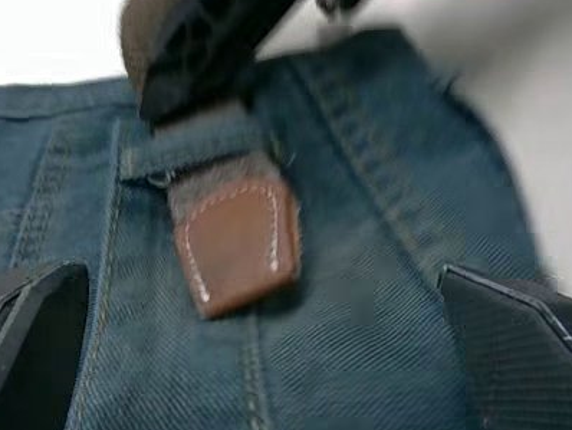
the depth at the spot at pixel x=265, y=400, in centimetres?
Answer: 11.2 cm
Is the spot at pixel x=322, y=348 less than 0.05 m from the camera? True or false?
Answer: false
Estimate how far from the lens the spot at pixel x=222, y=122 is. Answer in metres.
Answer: 0.173 m
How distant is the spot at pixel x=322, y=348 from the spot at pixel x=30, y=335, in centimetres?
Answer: 6.8 cm
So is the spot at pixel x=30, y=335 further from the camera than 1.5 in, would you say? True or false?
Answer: true
